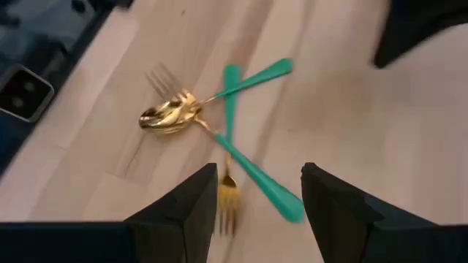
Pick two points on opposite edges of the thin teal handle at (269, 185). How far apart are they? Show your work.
Actual span ~ 11.7 cm
Opposite edges: (217, 133), (303, 219)
Span in the image = sqrt((303 - 217)**2 + (219 - 133)**2) = 122 px
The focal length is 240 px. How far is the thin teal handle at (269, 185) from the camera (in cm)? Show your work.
Depth = focal length * actual span / span in the image = 240 * 11.7 / 122 = 23.0 cm
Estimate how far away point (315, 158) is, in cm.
24.0
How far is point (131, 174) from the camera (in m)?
0.233
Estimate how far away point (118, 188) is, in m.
0.228
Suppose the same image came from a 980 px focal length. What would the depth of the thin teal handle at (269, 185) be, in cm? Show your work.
Depth = focal length * actual span / span in the image = 980 * 11.7 / 122 = 94.0 cm
